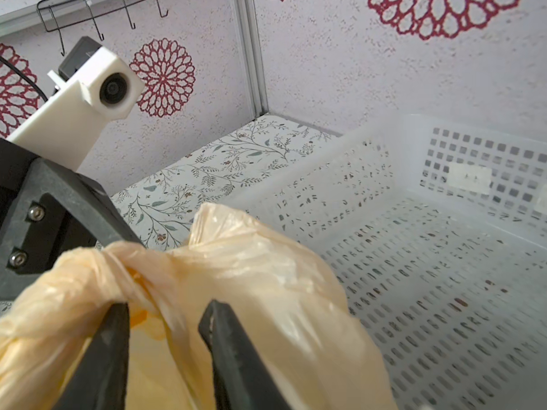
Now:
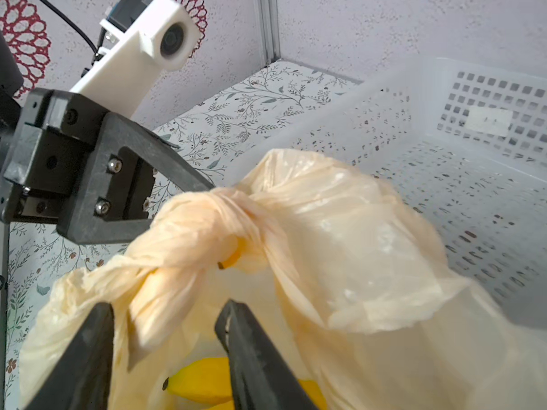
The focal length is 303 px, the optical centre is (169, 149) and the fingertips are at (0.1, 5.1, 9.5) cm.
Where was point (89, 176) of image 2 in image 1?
[8, 224]
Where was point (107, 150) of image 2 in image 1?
[29, 197]
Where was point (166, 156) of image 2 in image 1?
[87, 204]
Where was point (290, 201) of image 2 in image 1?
[210, 263]
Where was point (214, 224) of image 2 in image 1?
[86, 286]
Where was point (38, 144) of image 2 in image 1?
out of view
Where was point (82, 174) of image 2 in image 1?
[2, 222]
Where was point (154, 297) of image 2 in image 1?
[4, 372]
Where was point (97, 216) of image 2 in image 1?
[9, 268]
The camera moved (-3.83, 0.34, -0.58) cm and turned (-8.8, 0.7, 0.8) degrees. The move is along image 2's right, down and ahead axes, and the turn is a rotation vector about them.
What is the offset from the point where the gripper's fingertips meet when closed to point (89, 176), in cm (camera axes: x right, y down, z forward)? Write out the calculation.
In image 1: (8, 224)
Lens distortion: small
Without the rotation = (8, 224) rotated by (8.8, -0.7, -0.8) degrees = (8, 179)
Parallax in x = 8 - 89 = -81 px
Pixels from centre = 8 - 169 = -161 px
Depth = (focal length · move right - pixels from centre · move ahead) / parallax = (303 · (-3.83) - (-161) · (-0.58)) / (-81) = (-1160.49 - 93.38) / (-81) = -1253.87 / (-81) = 15.5 cm
Right of the camera = (x - centre x) · depth / focal length = (89 - 169) · 15.5 / 303 = -4.1 cm
Down from the camera = (y - centre y) · depth / focal length = (176 - 149) · 15.5 / 303 = 1.4 cm
Offset = (right, down, depth) - fingertips = (-4.1, 1.4, 15.5) - (0.1, 5.1, 9.5) = (-4.2, -3.7, 6.0) cm
Would closing now pinch that exact spot? no
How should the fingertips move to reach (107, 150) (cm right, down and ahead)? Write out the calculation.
In image 1: (29, 197)
Lens distortion: small
Without the rotation = (29, 197) rotated by (8.8, -0.7, -0.8) degrees = (27, 152)
Parallax in x = 27 - 107 = -80 px
Pixels from centre = 27 - 169 = -142 px
Depth = (focal length · move right - pixels from centre · move ahead) / parallax = (303 · (-3.83) - (-142) · (-0.58)) / (-80) = (-1160.49 - 82.36) / (-80) = -1242.85 / (-80) = 15.5 cm
Right of the camera = (x - centre x) · depth / focal length = (107 - 169) · 15.5 / 303 = -3.2 cm
Down from the camera = (y - centre y) · depth / focal length = (150 - 149) · 15.5 / 303 = 0.1 cm
Offset = (right, down, depth) - fingertips = (-3.2, 0.1, 15.5) - (0.1, 5.1, 9.5) = (-3.3, -5.0, 6.0) cm
Would closing now pinch that exact spot? no
